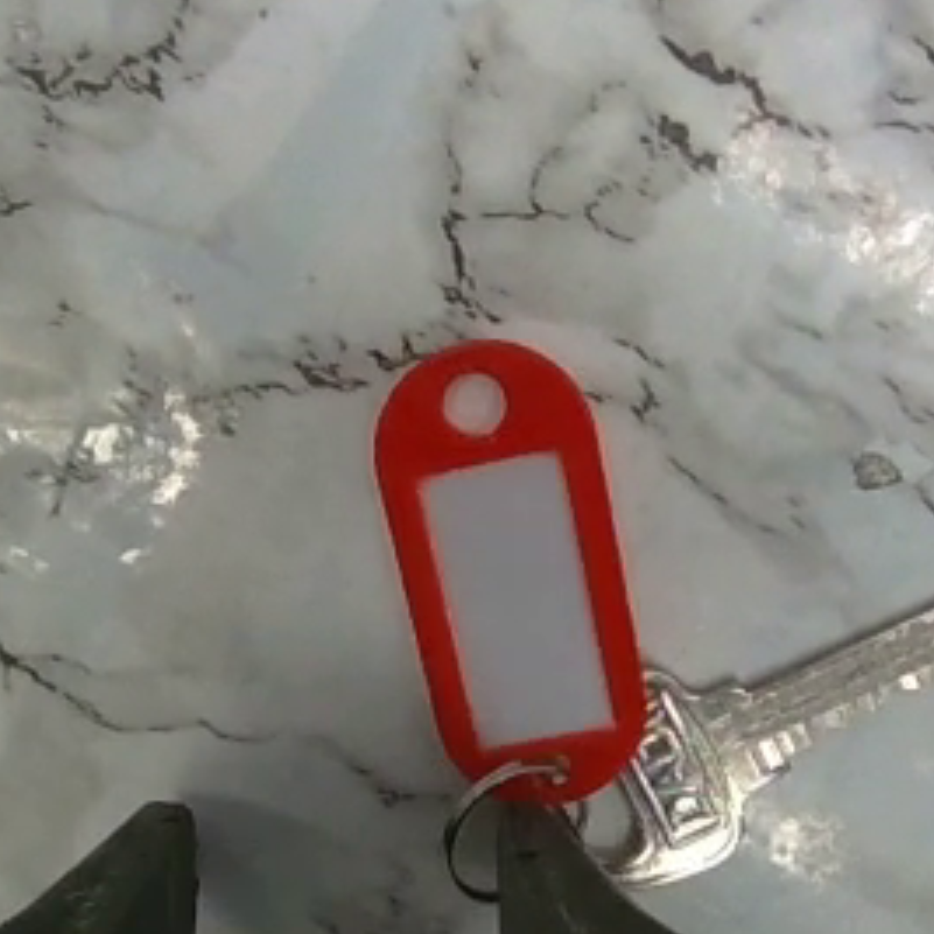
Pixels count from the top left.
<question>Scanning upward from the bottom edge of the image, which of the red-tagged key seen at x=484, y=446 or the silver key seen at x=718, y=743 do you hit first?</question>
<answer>the silver key</answer>
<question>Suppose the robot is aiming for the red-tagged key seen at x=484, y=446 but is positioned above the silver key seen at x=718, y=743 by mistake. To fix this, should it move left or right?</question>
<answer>left</answer>
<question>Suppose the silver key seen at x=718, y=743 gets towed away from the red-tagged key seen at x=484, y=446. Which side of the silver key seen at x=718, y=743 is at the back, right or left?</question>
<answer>left</answer>
